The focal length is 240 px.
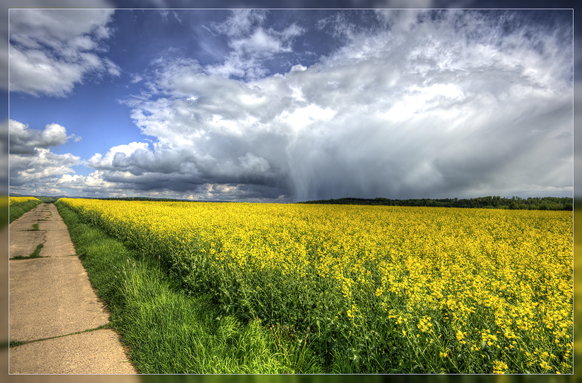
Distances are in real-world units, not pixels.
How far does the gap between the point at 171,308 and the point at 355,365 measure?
9.18 ft

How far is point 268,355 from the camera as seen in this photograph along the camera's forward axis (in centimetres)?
272

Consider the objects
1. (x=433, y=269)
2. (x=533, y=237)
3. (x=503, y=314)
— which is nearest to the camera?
(x=503, y=314)

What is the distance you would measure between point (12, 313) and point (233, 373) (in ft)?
13.6

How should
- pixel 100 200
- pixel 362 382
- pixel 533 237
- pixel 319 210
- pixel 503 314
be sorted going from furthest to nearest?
pixel 100 200 → pixel 319 210 → pixel 533 237 → pixel 503 314 → pixel 362 382

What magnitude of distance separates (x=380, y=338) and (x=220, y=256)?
3.49 m

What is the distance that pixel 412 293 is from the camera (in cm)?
329

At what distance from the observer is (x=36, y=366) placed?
2.76 metres

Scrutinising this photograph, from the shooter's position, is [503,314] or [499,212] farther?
[499,212]

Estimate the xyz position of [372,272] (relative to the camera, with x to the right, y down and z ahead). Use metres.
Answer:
(1.63, 1.63, 4.79)

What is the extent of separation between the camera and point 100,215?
48.6 feet

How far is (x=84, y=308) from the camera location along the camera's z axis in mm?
4289

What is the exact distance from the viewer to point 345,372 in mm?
2549

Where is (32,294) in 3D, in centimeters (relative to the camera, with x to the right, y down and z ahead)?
(-533, 213, 491)

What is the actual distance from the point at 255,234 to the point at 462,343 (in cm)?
600

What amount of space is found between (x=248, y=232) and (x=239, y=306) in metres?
3.74

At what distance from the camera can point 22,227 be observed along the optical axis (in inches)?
567

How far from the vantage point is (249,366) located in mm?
2514

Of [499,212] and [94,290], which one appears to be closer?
[94,290]

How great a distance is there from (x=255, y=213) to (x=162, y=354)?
12781mm

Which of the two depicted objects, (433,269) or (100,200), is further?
(100,200)

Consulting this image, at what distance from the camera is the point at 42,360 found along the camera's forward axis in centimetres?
290

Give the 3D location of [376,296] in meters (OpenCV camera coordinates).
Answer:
(1.21, 1.49, 3.39)
